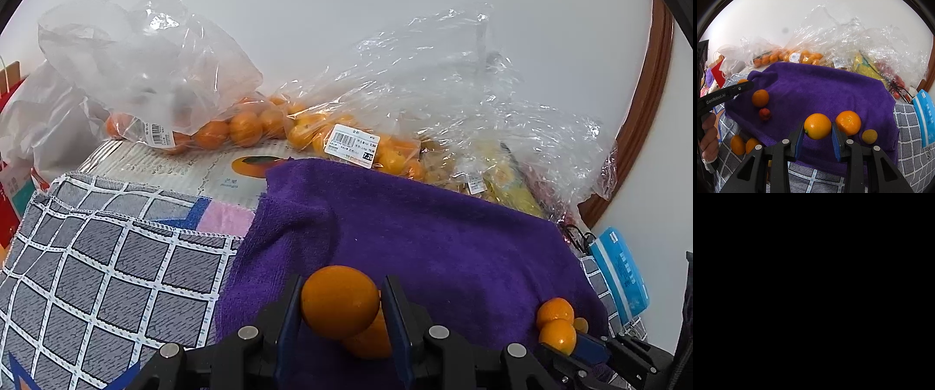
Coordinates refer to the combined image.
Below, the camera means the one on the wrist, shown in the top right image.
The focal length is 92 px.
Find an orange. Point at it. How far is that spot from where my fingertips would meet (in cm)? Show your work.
Where the fingertips would meet: at (818, 126), depth ≈ 12.9 cm
Orange: at (817, 126), depth ≈ 10.1 cm
Forward = object depth - fingertip depth = 10.1 - 12.9 = -2.8 cm
Right of the fingertips ≈ -0.1 cm
Down from the fingertips ≈ -0.8 cm
Total distance = √(forward² + right² + down²) = √((-2.8)² + (-0.1)² + (-0.8)²) = 2.9 cm
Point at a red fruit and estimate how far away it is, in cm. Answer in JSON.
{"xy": [764, 114], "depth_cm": 14.6}
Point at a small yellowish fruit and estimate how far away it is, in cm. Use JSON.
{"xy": [869, 136], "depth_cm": 11.4}
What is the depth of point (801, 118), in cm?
16.3
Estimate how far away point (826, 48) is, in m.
0.278
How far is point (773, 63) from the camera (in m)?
0.250
